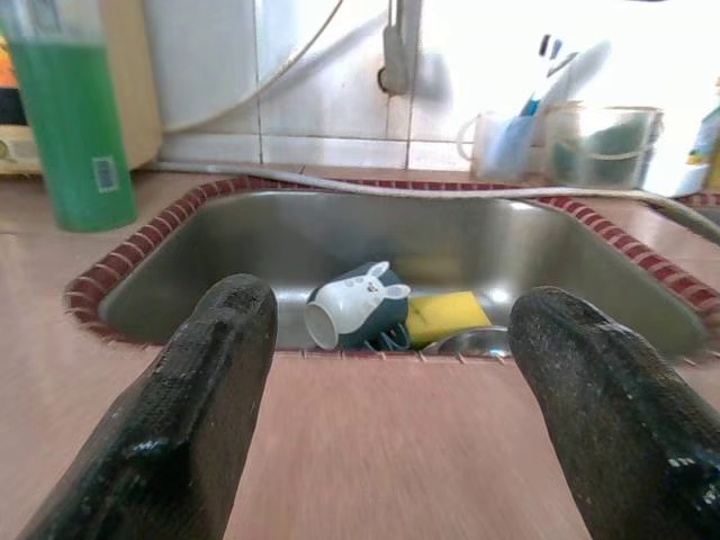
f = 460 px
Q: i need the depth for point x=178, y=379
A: I'd estimate 0.064 m.
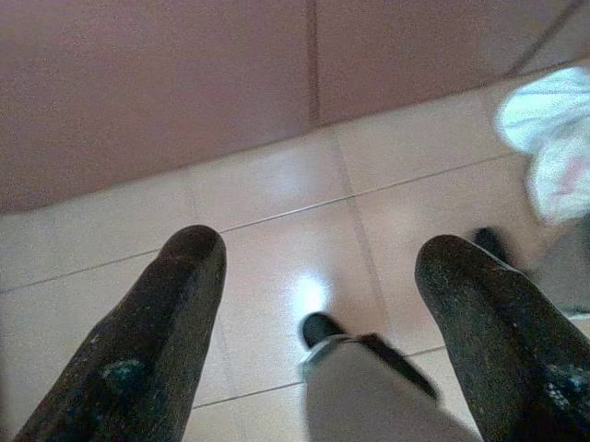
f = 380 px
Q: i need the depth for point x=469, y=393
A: I'd estimate 0.079 m.
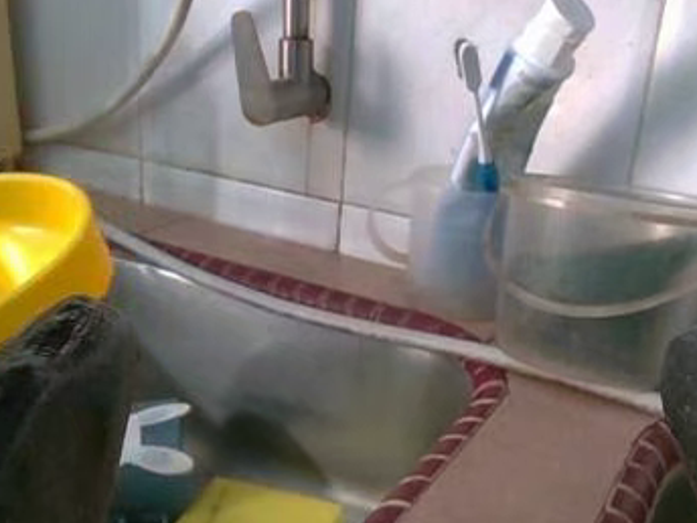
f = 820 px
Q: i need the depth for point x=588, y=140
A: I'd estimate 0.490 m.
